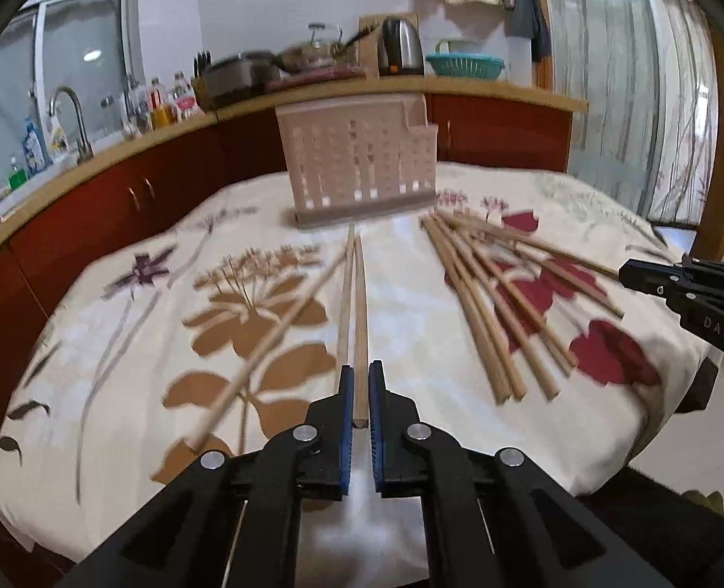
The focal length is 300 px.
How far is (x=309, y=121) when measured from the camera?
0.270 meters

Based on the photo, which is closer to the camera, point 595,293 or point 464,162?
point 595,293

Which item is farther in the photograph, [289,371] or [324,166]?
[324,166]

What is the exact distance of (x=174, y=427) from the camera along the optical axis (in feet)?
0.507

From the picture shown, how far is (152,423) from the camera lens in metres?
0.155

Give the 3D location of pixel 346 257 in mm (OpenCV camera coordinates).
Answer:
(-15, -36, 294)

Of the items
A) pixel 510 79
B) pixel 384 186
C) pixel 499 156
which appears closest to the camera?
pixel 384 186

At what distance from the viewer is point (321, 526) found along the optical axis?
4.36 inches

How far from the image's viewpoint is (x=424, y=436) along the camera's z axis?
0.070 metres

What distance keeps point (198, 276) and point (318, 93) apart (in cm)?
68.1

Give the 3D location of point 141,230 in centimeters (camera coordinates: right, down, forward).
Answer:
(-61.0, -18.0, 65.0)

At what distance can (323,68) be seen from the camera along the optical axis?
816mm

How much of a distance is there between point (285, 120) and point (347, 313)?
0.210m

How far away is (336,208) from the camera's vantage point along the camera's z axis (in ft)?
1.120

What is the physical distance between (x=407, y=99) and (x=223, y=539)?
43.2cm

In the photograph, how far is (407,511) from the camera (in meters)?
0.115

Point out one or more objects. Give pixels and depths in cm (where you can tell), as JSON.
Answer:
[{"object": "pink holder", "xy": [358, 160], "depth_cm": 31.1}, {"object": "stick", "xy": [360, 323]}]

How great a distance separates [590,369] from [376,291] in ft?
0.600
